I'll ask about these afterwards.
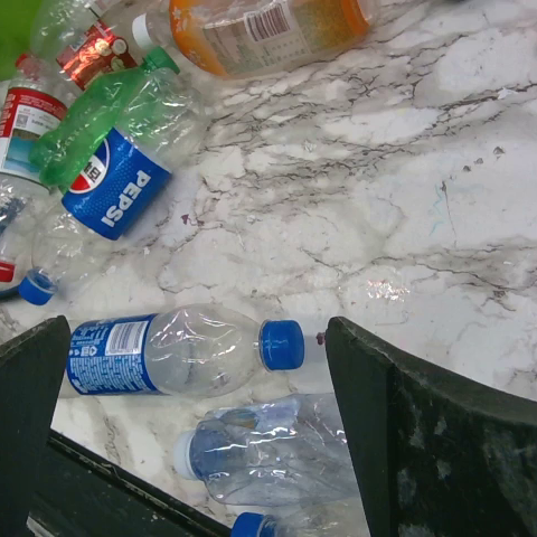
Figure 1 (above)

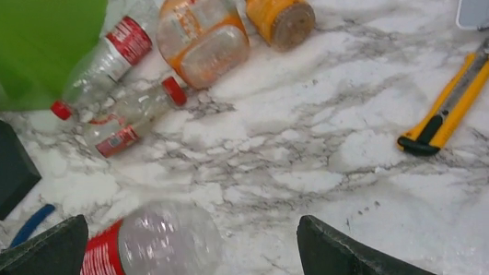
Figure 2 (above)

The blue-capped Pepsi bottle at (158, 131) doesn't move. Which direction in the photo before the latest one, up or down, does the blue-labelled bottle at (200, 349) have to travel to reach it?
up
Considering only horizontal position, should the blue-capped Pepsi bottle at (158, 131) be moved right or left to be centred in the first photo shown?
right
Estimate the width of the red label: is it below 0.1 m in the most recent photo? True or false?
True.
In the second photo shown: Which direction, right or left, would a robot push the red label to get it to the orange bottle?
right
